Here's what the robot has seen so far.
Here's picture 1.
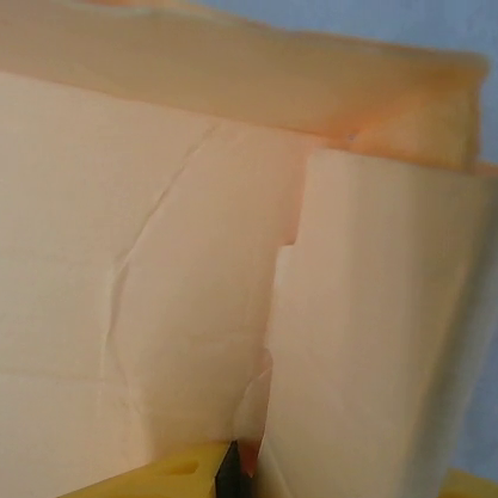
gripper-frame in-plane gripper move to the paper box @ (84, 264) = Left by 34mm, then up by 41mm.
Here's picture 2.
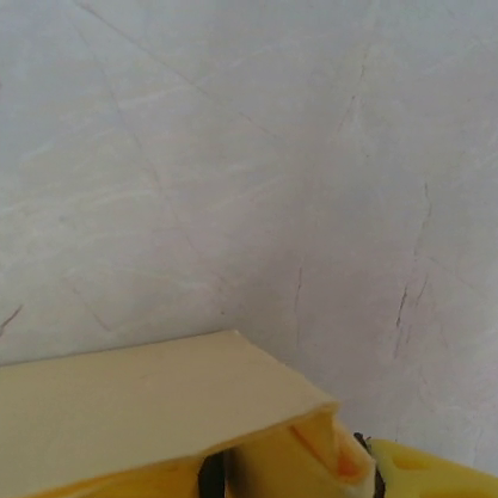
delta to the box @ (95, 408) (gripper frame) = Left by 27mm, then up by 28mm, then back by 16mm.
